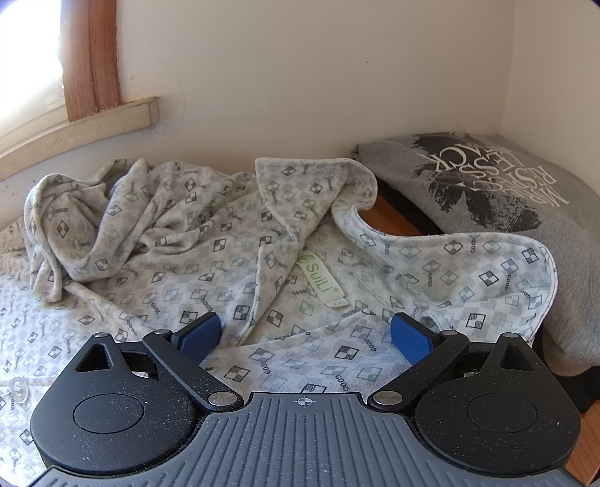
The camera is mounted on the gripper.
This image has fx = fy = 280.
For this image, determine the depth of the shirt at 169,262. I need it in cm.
24.8 centimetres
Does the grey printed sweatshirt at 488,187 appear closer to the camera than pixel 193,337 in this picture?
no
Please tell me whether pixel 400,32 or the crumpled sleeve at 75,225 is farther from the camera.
pixel 400,32
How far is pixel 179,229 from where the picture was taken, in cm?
26.5 centimetres
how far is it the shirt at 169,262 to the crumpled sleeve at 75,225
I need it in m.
0.113 metres
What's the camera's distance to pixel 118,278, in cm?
23.7 centimetres
